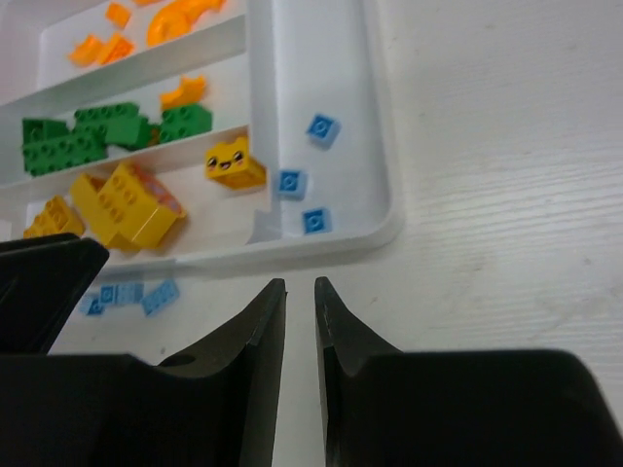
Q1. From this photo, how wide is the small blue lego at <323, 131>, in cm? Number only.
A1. 1.9

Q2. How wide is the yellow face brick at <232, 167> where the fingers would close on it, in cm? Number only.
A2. 3.3

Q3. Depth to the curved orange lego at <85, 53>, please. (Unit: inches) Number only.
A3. 13.5

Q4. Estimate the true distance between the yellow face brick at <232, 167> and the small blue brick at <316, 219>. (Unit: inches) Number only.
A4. 2.4

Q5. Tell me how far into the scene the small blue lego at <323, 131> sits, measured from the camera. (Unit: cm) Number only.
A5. 24.4

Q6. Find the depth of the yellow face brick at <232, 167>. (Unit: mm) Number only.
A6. 236

